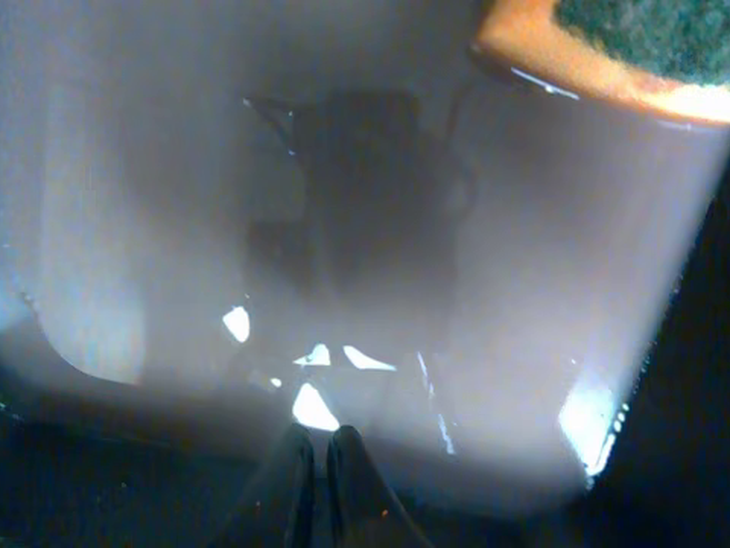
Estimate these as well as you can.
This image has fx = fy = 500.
What tool-frame translation puts the tip on the sponge at (653, 44)?
Answer: The arm brings its fingertips to the sponge at (653, 44) by translating the gripper 5.6cm right, 7.1cm up and 1.8cm forward.
